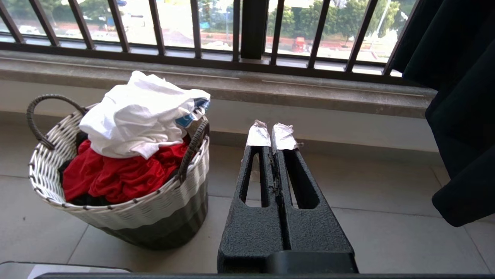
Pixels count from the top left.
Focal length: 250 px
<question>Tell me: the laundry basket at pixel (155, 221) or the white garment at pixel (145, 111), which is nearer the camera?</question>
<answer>It looks like the white garment is nearer.</answer>
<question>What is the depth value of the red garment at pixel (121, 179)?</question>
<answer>The red garment at pixel (121, 179) sits about 48.6 centimeters away.</answer>
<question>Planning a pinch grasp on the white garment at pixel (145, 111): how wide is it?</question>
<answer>About 19.8 centimeters.</answer>
